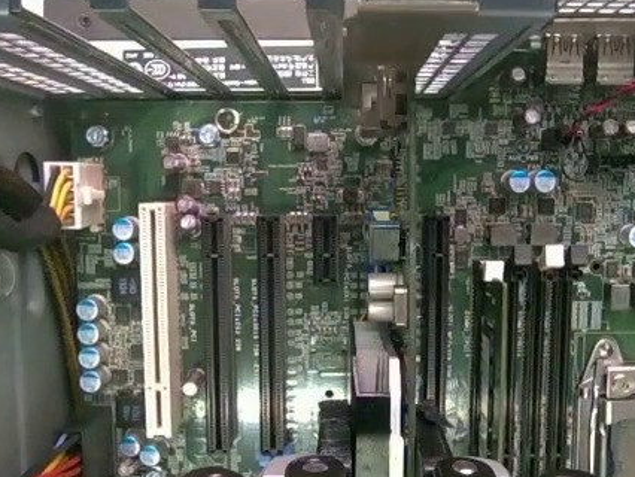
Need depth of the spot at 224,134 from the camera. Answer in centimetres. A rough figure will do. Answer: Maybe 22 cm.
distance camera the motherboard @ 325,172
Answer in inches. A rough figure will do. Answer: I'd say 9 in.
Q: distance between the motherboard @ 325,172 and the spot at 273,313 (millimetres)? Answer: The distance is about 57 mm.
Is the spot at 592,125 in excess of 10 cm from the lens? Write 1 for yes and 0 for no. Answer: 1
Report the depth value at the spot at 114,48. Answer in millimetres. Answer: I'd say 149 mm.
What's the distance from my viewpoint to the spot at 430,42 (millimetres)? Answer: I'd estimate 129 mm.
